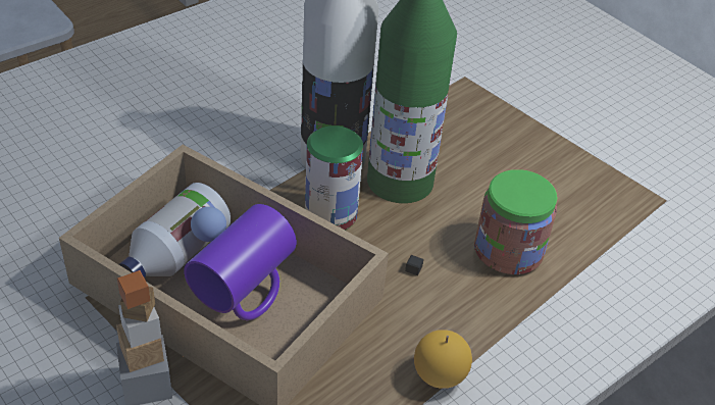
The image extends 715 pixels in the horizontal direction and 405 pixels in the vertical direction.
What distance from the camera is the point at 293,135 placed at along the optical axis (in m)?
1.300

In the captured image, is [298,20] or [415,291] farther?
[298,20]

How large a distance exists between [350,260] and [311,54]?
250mm

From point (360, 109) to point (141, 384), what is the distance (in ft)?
1.424

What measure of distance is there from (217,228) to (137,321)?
17.8cm

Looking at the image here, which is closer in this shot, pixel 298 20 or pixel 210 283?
pixel 210 283

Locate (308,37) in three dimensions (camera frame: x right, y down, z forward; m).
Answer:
(-0.058, -0.194, 1.114)

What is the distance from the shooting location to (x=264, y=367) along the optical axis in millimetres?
931

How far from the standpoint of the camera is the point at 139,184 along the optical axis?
110.2 cm

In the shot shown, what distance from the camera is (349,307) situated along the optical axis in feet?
3.331

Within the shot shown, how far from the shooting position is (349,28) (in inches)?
42.62

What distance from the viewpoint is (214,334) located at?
3.122ft

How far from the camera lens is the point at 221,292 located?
41.16 inches

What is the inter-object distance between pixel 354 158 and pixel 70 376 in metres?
0.390

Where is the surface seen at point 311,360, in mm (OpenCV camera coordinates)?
(-48, 165, 988)

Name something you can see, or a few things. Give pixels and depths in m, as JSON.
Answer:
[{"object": "cube", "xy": [134, 289], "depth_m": 0.877}, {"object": "mug", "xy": [242, 261], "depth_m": 1.001}, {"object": "bottle", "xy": [411, 91], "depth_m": 1.091}]

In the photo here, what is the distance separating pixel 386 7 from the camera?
5.075ft
